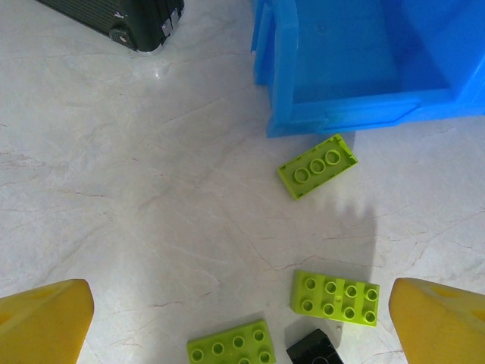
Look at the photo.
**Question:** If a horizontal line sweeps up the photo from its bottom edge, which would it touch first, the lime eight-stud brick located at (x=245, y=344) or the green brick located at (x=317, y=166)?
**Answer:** The lime eight-stud brick

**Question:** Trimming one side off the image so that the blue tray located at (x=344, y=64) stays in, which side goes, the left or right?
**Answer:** Left

